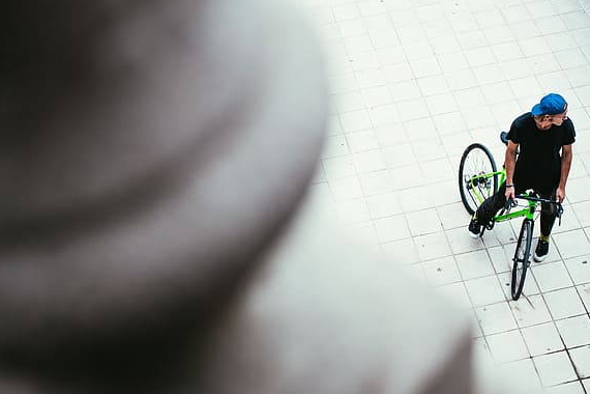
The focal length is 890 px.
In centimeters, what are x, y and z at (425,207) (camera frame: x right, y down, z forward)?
(110, 9, 747)

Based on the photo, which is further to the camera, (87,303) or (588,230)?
(588,230)

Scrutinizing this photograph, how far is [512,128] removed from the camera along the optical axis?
20.6 ft

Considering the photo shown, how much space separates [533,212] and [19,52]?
6205mm

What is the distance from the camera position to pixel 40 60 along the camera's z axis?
814 millimetres

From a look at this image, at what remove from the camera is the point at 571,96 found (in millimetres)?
8196

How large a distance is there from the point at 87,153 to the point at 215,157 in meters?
0.12

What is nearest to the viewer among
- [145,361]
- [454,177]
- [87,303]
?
[87,303]

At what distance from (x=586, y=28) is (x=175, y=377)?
27.9 feet

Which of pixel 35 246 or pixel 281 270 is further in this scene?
pixel 281 270

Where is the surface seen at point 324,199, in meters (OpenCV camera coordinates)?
(0.26, 0.02, 7.72)

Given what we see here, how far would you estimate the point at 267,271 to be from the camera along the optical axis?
1.21 metres

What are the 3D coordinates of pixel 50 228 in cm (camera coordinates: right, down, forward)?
(-23, 3, 83)

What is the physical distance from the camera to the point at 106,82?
837mm

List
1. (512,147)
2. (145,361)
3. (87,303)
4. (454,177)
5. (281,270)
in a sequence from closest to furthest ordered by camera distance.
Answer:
1. (87,303)
2. (145,361)
3. (281,270)
4. (512,147)
5. (454,177)

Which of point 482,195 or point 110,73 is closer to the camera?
point 110,73

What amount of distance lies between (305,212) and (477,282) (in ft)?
19.3

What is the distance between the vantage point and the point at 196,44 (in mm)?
878

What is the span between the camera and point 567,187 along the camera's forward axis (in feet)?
24.6

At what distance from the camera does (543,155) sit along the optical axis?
627cm

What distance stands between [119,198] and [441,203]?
22.3 feet

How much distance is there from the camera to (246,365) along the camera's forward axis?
1.20 meters

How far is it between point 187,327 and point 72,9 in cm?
37
